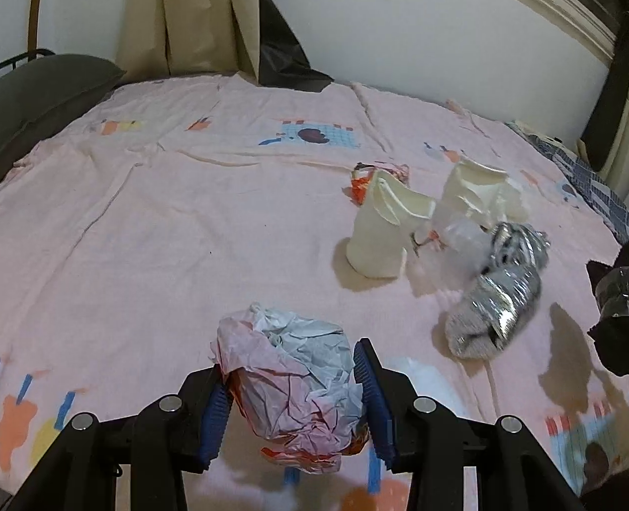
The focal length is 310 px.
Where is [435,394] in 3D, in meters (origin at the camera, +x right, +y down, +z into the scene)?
(0.060, 0.067, 0.130)

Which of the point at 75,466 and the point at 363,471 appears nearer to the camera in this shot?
the point at 75,466

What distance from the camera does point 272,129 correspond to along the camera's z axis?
17.03 inches

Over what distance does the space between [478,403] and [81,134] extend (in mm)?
645

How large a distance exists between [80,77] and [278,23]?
52.4 centimetres

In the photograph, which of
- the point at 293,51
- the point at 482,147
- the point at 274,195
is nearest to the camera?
the point at 274,195

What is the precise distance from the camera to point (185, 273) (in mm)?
215

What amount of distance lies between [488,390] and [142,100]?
2.469 ft

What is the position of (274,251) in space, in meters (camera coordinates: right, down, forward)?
(-0.032, -0.003, 0.243)

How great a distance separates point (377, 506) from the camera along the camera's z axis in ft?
0.383

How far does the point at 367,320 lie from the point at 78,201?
321mm

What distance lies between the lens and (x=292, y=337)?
97mm

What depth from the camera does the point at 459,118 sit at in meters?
0.672

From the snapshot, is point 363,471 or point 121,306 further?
point 121,306

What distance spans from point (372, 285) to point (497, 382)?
0.403ft

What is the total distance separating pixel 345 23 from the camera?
0.674 m

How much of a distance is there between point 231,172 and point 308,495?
31.1cm

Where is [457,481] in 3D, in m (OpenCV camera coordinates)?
(0.032, 0.047, 0.047)

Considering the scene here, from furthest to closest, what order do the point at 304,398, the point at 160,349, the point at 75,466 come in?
1. the point at 160,349
2. the point at 304,398
3. the point at 75,466

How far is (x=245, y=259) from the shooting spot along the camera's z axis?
23.3 cm

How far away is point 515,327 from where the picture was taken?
16.8 centimetres

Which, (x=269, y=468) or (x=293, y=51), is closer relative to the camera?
(x=269, y=468)

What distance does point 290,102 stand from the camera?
547 millimetres
